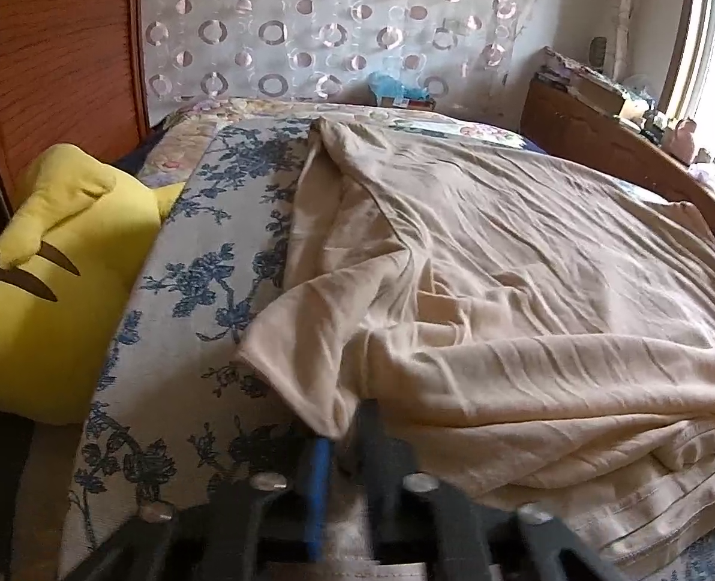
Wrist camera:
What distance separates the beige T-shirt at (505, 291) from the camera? 16.8 centimetres
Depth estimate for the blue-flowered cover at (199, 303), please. 14.7 centimetres
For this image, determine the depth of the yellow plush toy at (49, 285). 26.5 centimetres
